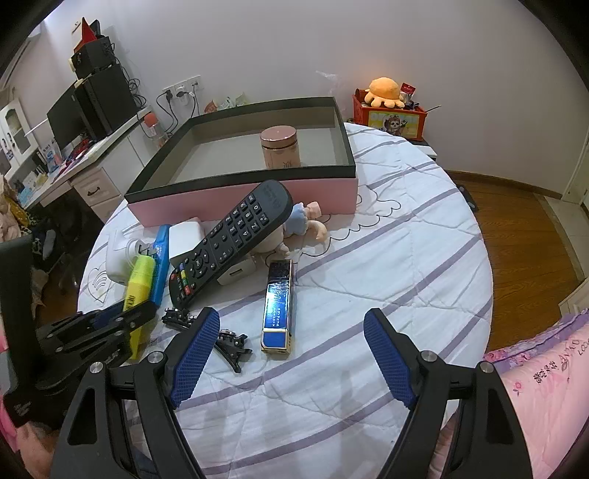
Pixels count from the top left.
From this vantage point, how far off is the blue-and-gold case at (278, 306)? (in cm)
roughly 17.3 cm
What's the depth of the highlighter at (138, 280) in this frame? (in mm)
roughly 178 mm
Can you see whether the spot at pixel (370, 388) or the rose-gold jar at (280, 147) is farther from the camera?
the rose-gold jar at (280, 147)
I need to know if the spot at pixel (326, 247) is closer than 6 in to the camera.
no
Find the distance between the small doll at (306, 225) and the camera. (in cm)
roughly 20.7 cm
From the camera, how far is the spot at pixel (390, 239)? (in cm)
roughly 20.7 cm
